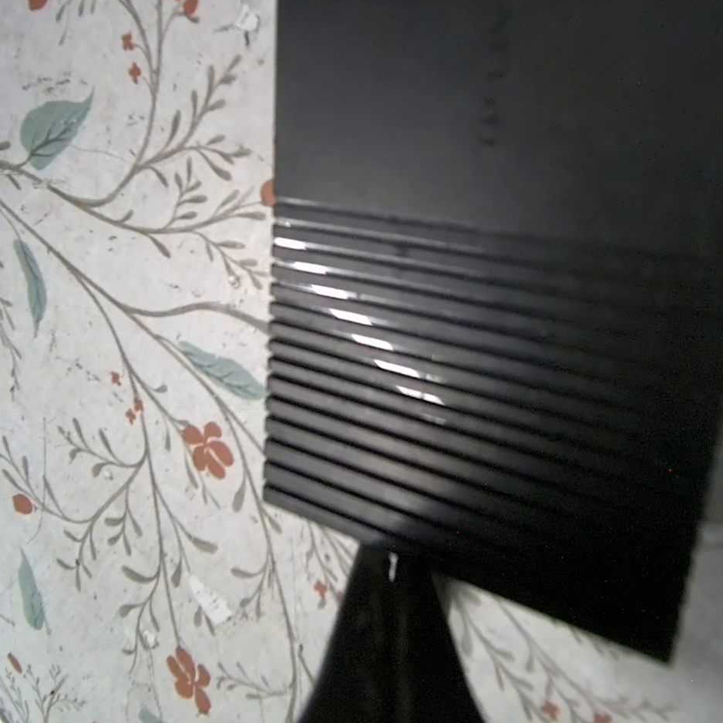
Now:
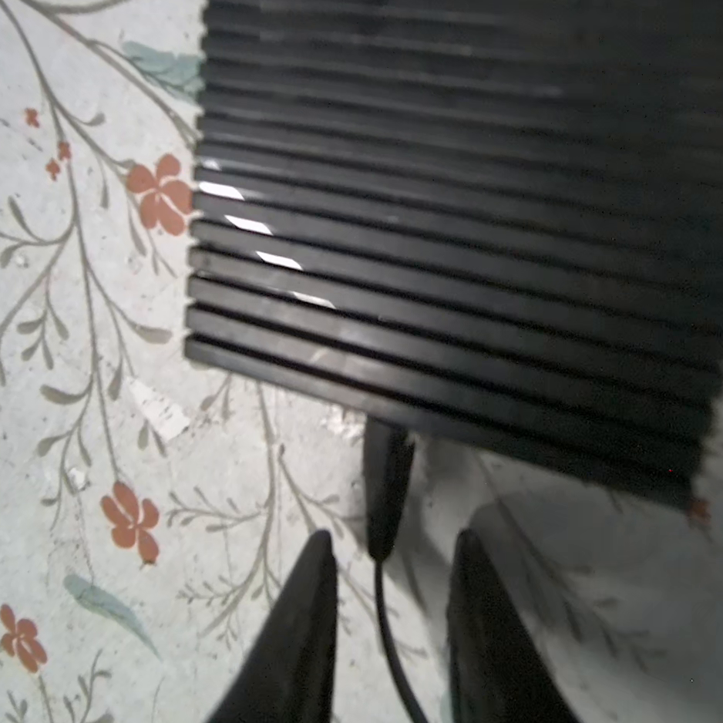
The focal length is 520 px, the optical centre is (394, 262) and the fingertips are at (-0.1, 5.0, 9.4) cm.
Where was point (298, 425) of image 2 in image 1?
[313, 632]
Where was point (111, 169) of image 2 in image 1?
[172, 424]
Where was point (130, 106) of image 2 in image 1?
[185, 384]
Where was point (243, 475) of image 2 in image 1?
[272, 661]
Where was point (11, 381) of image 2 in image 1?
[100, 558]
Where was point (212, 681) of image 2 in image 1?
out of view
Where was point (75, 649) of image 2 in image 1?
out of view
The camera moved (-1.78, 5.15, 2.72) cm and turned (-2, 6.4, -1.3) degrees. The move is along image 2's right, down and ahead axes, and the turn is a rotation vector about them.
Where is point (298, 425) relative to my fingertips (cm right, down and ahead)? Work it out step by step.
In image 1: (313, 632)
Lens distortion: small, but non-square pixels can throw off triangulation
Estimated depth: about 10.2 cm
Right of the camera: about -1.9 cm
Down from the camera: about 3.0 cm
Offset = (right, down, depth) - fingertips = (-1.9, 3.0, 10.2) - (-0.1, 5.0, 9.4) = (-1.8, -2.0, 0.8) cm
Would closing now pinch that exact spot? no
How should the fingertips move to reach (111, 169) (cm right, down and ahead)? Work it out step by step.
In image 1: (172, 424)
Lens distortion: small
Without the rotation = (172, 424) rotated by (2, -6.4, 1.3) degrees = (99, 407)
Disparity in y = 407 - 169 = 238 px
Pixels from centre = 407 - 262 = 145 px
Depth = (focal length * move down - pixels from centre * move ahead) / disparity = (520 * 5.15 - 145 * 2.72) / 238 = (2678 - 394.4) / 238 = 2283.6 / 238 = 9.6 cm
Right of the camera = (x - centre x) * depth / focal length = (111 - 394) * 9.6 / 520 = -5.2 cm
Down from the camera = (y - centre y) * depth / focal length = (169 - 262) * 9.6 / 520 = -1.7 cm
Offset = (right, down, depth) - fingertips = (-5.2, -1.7, 9.6) - (-0.1, 5.0, 9.4) = (-5.1, -6.7, 0.2) cm
Would closing now pinch that exact spot? no
